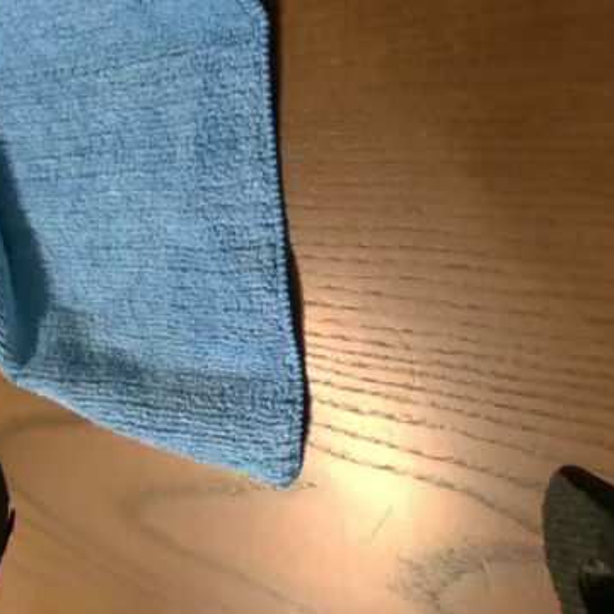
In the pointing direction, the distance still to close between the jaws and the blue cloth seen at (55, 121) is 6 inches.
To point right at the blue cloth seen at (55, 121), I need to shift 3 inches left and 2 inches up.
